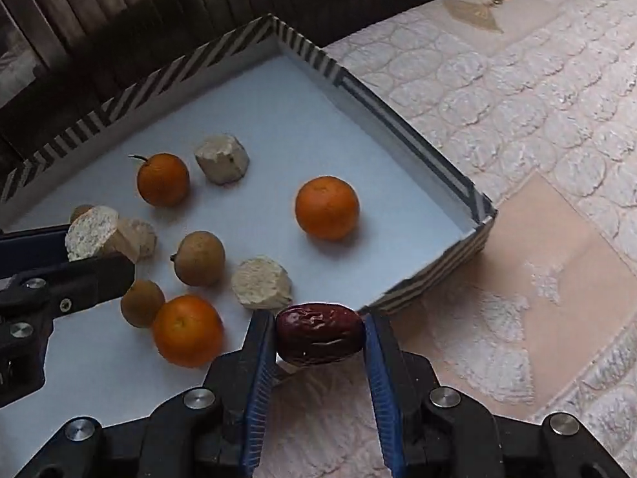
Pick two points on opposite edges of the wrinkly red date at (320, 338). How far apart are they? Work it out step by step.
Real size ≈ 1.9 cm
Edge pixels: (319, 303), (321, 364)
Apparent size = √((321 - 319)² + (364 - 303)²) = 61 px
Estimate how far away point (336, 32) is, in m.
0.437
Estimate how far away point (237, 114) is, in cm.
27.1
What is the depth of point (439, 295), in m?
0.182
